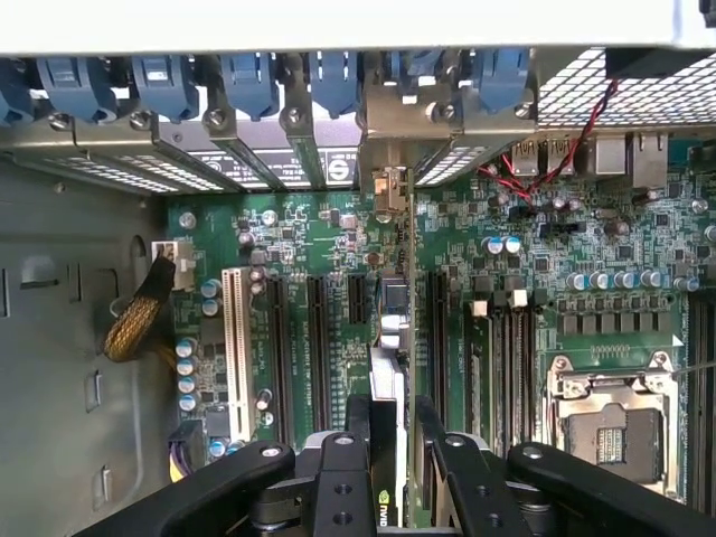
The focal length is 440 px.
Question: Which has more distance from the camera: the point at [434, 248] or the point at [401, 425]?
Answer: point at [434, 248]

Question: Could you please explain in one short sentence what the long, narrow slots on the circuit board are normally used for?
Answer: They are normally used for plugging in expansion cards or memory modules.

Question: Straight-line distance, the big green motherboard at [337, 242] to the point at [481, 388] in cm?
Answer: 10.8

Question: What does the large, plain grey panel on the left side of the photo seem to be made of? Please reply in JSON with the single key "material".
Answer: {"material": "metal"}

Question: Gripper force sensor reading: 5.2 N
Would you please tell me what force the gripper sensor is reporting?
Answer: The gripper sensor is reporting a force of 5.2 N.

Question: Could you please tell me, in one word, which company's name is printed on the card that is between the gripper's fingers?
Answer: NVIDIA

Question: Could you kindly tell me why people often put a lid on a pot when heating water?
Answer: A lid keeps heat in, so the water boils faster.

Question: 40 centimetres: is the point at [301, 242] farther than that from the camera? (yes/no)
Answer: No

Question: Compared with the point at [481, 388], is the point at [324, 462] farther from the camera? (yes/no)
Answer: No

